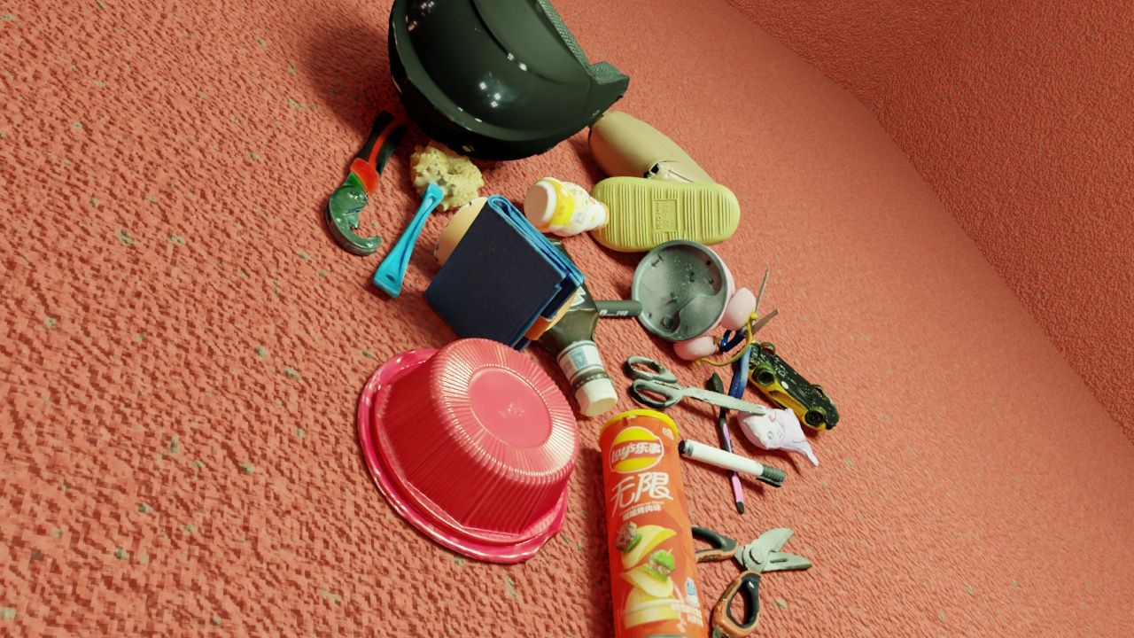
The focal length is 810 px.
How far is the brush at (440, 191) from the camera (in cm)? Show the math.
Edges: (464, 155), (377, 287)
Actual span parallel to the image plane ≈ 15.4 cm
Span in pixels = sqrt((464 - 377)^2 + (287 - 155)^2) = 158 px
Distance = focal length * actual span / span in pixels = 810 * 15.4 / 158 = 78.9 cm
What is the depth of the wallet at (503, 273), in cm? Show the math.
Edges: (466, 225), (561, 316)
Actual span parallel to the image plane ≈ 11.3 cm
Span in pixels = sqrt((561 - 466)^2 + (316 - 225)^2) = 132 px
Distance = focal length * actual span / span in pixels = 810 * 11.3 / 132 = 69.3 cm
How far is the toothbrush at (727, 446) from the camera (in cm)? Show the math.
Edges: (712, 374), (744, 511)
Actual span parallel to the image plane ≈ 15.3 cm
Span in pixels = sqrt((744 - 712)^2 + (511 - 374)^2) = 141 px
Distance = focal length * actual span / span in pixels = 810 * 15.3 / 141 = 87.9 cm
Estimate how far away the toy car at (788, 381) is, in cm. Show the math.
Edges: (751, 352), (834, 426)
Actual span parallel to the image plane ≈ 14.1 cm
Span in pixels = sqrt((834 - 751)^2 + (426 - 352)^2) = 111 px
Distance = focal length * actual span / span in pixels = 810 * 14.1 / 111 = 102.9 cm
